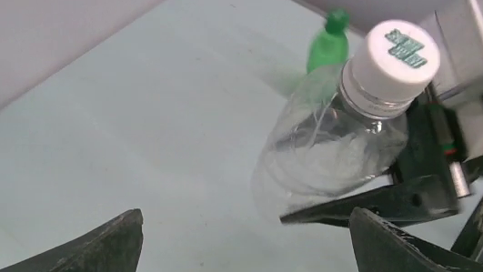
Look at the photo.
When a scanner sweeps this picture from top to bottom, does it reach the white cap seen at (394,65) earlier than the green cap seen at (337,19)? No.
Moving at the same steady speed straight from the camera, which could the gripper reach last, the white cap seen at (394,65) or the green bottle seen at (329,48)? The green bottle.
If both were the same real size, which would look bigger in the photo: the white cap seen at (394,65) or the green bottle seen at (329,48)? The white cap.
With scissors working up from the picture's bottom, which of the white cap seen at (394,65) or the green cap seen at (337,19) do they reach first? The white cap.
